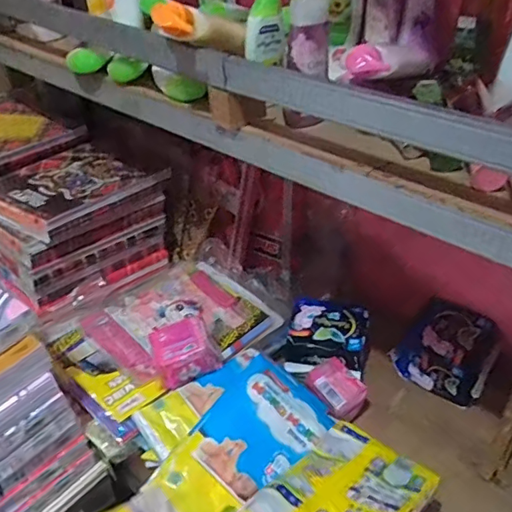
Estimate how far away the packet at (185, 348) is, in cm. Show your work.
Opposite edges: (154, 364), (210, 338)
Real span ≈ 8.5 cm
Span in the image = sqrt((210 - 154)^2 + (364 - 338)^2) = 62 px
Focal length ≈ 510 px
Distance = focal length * real span / span in the image = 510 * 8.5 / 62 = 69.9 cm
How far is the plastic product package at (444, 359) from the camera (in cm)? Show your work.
Opposite edges: (391, 349), (483, 391)
Real span ≈ 16.2 cm
Span in the image = sqrt((483 - 391)^2 + (391 - 349)^2) = 101 px
Distance = focal length * real span / span in the image = 510 * 16.2 / 101 = 81.8 cm
